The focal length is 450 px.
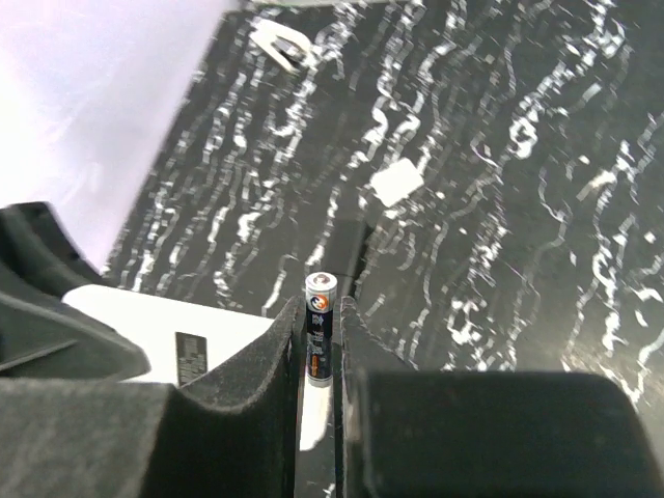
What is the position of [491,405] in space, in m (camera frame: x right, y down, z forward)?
(0.011, 0.011, 0.032)

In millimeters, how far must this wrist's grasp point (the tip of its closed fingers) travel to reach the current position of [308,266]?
374

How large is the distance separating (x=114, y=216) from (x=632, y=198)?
711 mm

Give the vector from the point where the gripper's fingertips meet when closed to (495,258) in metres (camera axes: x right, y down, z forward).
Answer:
(0.157, -0.010, 0.267)

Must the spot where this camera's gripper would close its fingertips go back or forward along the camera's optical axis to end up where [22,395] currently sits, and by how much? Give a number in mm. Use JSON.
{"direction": "back", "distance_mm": 116}

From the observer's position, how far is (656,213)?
361 millimetres

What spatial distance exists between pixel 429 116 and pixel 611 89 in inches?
7.04

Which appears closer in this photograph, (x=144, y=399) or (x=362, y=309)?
(x=144, y=399)

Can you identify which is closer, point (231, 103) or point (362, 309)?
point (362, 309)

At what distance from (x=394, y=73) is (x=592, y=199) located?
0.282m

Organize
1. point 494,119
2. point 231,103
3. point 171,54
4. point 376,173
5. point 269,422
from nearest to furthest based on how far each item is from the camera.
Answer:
point 269,422
point 494,119
point 376,173
point 231,103
point 171,54

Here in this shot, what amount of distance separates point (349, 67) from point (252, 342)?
55.8 centimetres

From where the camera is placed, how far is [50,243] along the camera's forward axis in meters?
0.241

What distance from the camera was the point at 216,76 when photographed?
0.737 m

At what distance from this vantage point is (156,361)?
7.92 inches

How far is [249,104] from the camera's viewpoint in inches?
26.44

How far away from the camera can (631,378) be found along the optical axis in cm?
33.5

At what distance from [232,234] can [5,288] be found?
1.307 feet

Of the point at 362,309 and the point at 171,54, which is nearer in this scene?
the point at 362,309

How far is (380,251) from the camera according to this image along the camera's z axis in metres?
0.481

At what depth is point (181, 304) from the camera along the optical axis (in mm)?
202

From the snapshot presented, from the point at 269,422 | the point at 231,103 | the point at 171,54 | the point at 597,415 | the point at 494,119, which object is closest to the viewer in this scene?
the point at 597,415

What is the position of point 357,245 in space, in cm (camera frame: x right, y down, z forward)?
(2.8, -0.4, 48.3)

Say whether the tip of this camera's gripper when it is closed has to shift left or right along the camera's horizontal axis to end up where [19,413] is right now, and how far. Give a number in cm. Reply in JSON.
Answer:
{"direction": "left", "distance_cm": 1.9}

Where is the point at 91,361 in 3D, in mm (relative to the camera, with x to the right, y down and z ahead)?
(-109, 51, 205)

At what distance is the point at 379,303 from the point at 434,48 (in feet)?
1.025

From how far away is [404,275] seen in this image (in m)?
0.459
